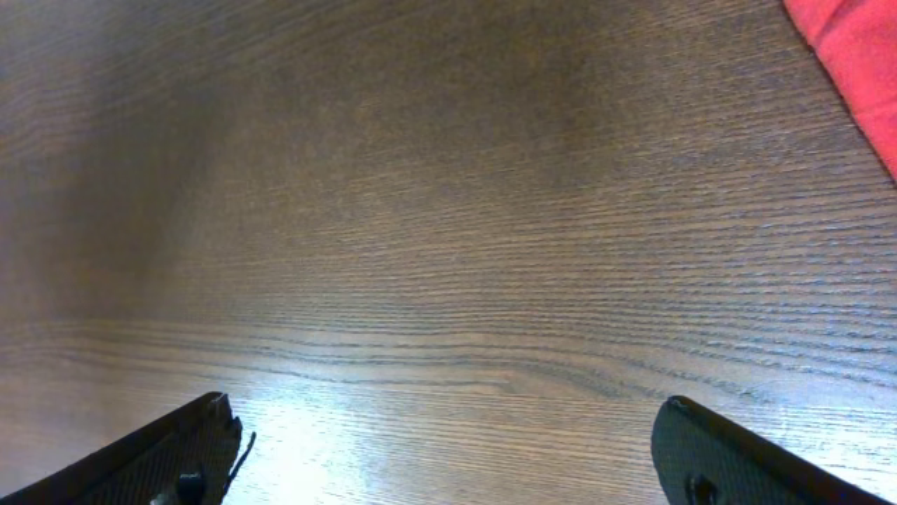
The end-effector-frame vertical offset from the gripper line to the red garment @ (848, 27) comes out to 7.6 centimeters up.
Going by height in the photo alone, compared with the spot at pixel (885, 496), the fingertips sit higher.
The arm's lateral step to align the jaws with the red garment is 11.9 centimeters right.
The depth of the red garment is 13.4 centimeters.
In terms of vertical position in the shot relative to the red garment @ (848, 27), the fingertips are further down.
